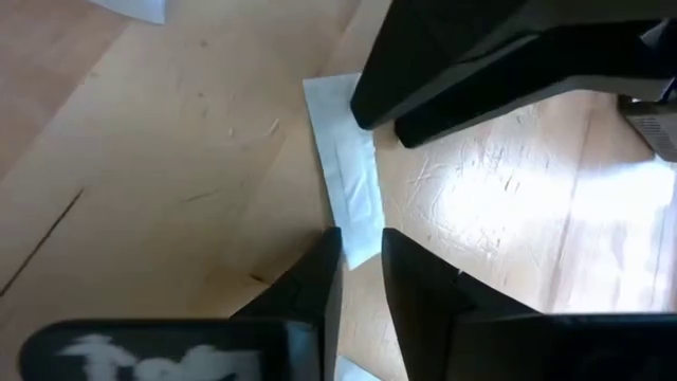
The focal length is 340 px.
Next, the distance between point 387,220 and point 504,258. Report lengths in inches. No need to be exact.
Answer: Best guess: 3 inches.
How far from the camera would you say point 498,257 is? Report lengths in inches. No need to be exact.
Answer: The depth is 7 inches.
What distance separates point 504,258 from the camera? Report lengths in inches. No need to be exact.
Answer: Roughly 7 inches.
